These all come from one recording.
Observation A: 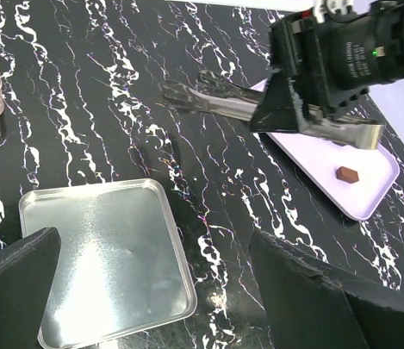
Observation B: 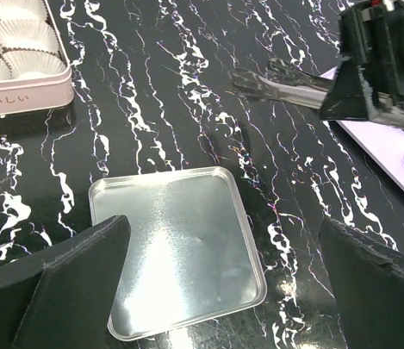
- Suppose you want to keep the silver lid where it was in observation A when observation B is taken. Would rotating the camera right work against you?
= no
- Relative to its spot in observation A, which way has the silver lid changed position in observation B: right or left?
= right
